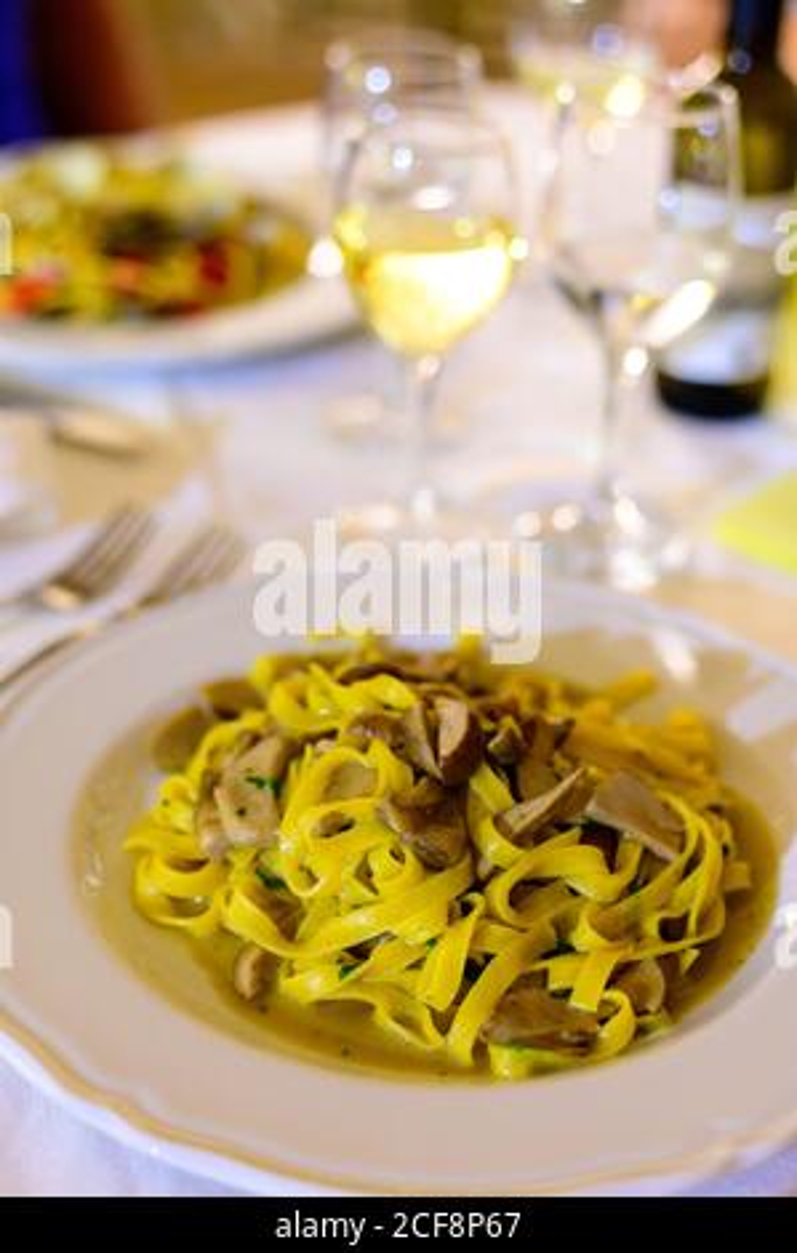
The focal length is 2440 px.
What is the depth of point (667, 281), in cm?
94.9
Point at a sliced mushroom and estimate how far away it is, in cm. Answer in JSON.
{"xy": [539, 1022], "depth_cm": 70.7}
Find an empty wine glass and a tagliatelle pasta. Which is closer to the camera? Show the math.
Empty wine glass: pixel (641, 283), depth ≈ 95.2 cm
Tagliatelle pasta: pixel (446, 851), depth ≈ 73.8 cm
Compare the depths: 73.8 < 95.2
Closer to the camera: tagliatelle pasta
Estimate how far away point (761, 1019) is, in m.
0.691
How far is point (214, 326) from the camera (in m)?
1.134
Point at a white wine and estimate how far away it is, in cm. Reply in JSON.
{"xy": [425, 273], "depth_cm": 95.5}
